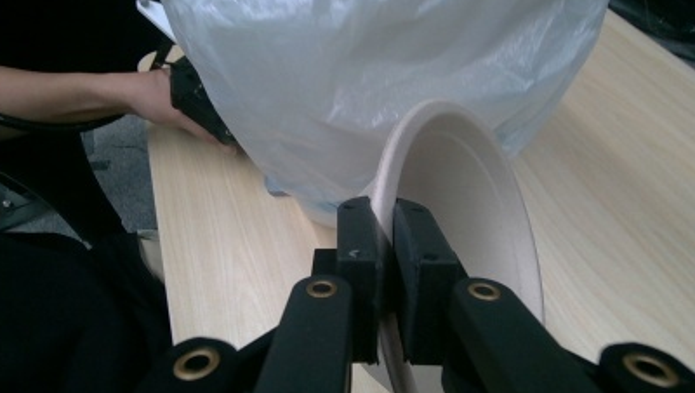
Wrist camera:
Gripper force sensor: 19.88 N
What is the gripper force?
The gripper force reads 19.88 N.
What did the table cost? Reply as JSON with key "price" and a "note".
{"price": null, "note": "The photo can't show what the table cost."}
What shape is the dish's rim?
Round
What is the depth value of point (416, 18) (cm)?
15.3
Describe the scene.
A black gripper holds a pale, round dish by its rim above a light wood-grain table. Behind it is a large translucent white plastic bag. A person's arm reaches in from the left, with the hand near the bag.
